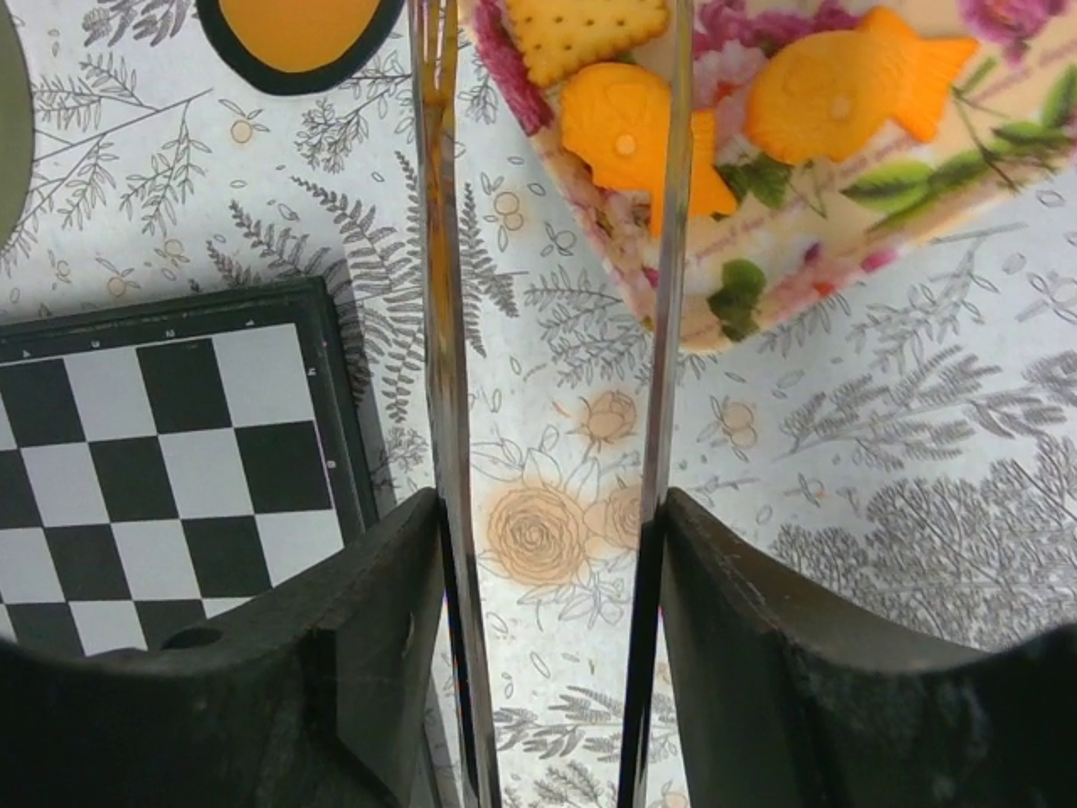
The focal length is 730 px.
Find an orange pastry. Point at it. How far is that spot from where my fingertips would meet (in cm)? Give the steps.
Where the fingertips would meet: at (549, 502), depth ~ 14.9 cm
Orange pastry: at (852, 79), depth ~ 20.2 cm
Ahead = object depth - fingertip depth = 20.2 - 14.9 = 5.3 cm
Right of the fingertips ~ 8.4 cm
Down from the fingertips ~ -11.1 cm
Total distance = sqrt(ahead**2 + right**2 + down**2) = sqrt(5.3**2 + 8.4**2 + (-11.1)**2) = 14.9 cm
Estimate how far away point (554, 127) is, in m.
0.233
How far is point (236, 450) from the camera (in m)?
0.279
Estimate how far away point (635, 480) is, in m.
0.268
